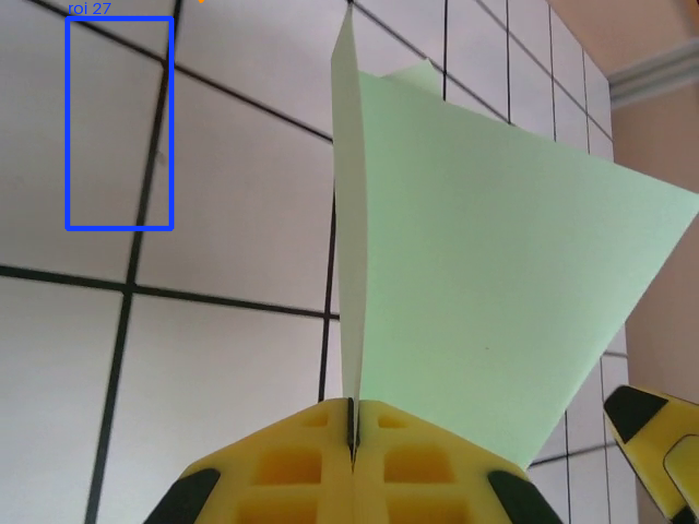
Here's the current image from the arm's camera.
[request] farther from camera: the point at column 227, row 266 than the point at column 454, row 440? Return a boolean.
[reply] True
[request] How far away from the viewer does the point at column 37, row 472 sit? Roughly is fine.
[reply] 14 centimetres.
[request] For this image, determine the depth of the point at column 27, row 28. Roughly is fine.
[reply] 15 centimetres.
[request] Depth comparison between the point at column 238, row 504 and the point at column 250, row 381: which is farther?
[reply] The point at column 250, row 381.
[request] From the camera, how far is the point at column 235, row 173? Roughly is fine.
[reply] 20 centimetres.
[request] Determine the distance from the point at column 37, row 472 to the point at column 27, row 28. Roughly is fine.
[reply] 16 centimetres.
